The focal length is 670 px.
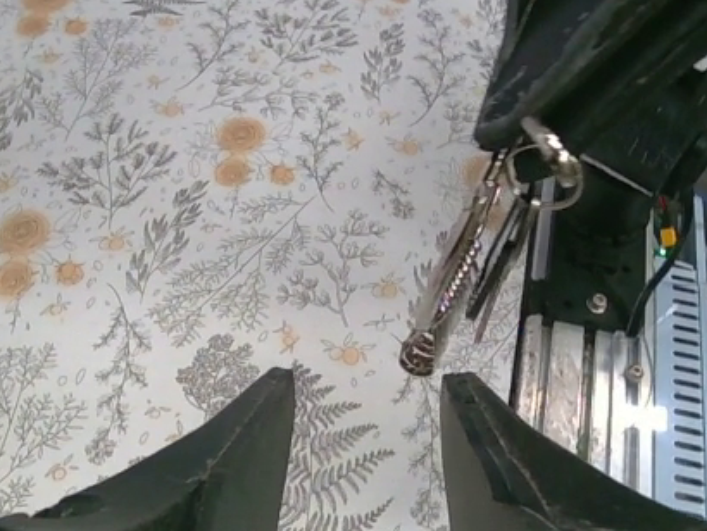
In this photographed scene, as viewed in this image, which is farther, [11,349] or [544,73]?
[11,349]

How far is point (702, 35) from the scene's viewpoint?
0.432ft

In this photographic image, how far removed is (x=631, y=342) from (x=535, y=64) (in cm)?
36.5

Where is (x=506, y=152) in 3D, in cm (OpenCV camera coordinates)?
(3.3, -2.4, 14.6)

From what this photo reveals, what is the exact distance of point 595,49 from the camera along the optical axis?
13.0 cm

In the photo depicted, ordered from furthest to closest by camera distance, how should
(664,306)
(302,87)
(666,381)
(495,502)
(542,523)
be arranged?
(302,87), (664,306), (666,381), (495,502), (542,523)

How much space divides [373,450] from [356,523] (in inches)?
1.78

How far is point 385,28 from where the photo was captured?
640 millimetres

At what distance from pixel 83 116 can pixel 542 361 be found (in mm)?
416

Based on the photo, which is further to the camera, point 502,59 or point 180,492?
point 502,59

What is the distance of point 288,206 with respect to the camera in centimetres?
51.9

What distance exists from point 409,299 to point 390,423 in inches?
3.68

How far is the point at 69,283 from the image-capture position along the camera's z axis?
0.477 m

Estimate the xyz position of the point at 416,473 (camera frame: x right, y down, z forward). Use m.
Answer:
(0.039, 0.127, 0.403)

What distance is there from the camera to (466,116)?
1.893ft

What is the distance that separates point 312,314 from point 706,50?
0.354 m

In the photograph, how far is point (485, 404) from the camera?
4.57 inches

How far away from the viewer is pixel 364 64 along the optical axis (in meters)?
0.611

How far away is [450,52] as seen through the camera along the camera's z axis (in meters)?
0.622

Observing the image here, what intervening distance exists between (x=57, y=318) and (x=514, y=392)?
12.32 inches

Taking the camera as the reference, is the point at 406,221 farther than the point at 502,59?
Yes

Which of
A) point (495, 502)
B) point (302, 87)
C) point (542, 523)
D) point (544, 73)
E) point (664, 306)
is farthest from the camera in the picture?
point (302, 87)

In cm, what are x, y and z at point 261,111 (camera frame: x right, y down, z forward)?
(-7.7, -12.9, 57.6)
